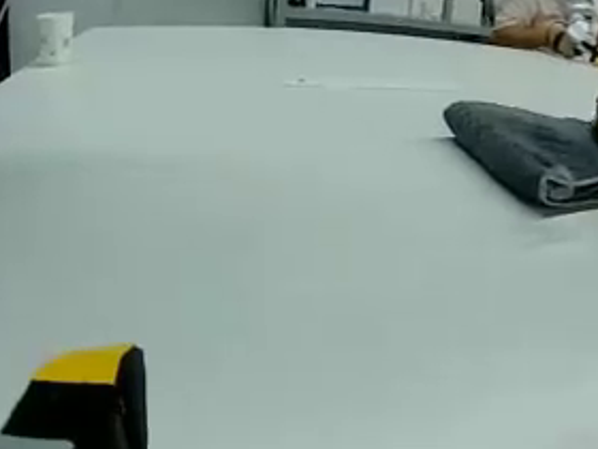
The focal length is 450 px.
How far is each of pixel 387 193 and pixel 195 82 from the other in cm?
37.8

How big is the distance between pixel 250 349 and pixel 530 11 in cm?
170.3

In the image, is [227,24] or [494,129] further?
[227,24]

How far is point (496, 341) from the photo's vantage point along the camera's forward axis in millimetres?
210

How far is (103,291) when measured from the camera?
0.233 metres

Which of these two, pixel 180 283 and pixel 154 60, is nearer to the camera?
pixel 180 283

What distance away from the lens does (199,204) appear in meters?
0.321

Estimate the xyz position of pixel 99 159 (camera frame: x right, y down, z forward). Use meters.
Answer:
(-0.179, -0.050, 0.371)

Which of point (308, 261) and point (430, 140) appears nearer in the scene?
point (308, 261)

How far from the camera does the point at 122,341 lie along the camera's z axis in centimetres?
20.5

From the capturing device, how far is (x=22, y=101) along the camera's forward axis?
1.651 ft

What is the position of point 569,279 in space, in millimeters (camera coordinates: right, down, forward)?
(170, 41, 251)

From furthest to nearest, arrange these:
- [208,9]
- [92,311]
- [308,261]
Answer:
[208,9] > [308,261] > [92,311]

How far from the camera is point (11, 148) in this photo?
1.244ft

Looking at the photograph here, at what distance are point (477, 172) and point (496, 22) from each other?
4.673 ft

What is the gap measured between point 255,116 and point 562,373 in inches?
15.80

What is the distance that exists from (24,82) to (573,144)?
2.422 feet

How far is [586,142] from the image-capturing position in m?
0.378

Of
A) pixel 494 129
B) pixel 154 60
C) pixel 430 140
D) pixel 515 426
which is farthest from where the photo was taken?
pixel 154 60

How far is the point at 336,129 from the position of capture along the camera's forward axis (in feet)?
1.546

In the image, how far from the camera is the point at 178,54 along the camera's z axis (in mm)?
771

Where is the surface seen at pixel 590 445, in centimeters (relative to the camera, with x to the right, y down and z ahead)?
(11.7, 10.3, 14.8)

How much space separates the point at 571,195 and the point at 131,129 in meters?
0.420
